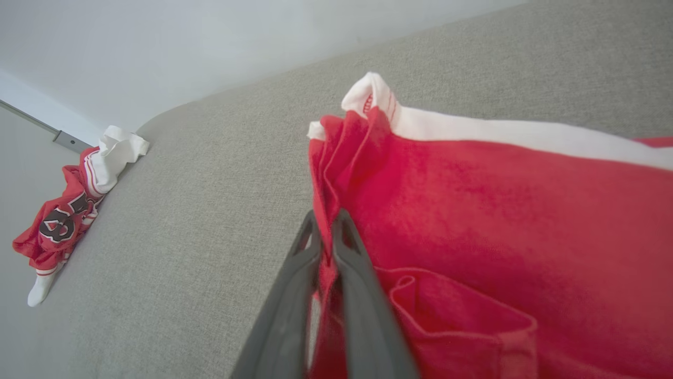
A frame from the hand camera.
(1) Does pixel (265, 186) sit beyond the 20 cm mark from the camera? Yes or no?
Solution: yes
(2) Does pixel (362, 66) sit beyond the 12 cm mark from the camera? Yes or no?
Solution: yes
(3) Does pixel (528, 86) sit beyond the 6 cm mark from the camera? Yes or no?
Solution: yes
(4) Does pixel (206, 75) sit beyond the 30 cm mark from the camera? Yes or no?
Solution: yes
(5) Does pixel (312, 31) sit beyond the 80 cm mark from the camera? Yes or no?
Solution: no
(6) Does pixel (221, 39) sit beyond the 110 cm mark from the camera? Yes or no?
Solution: no
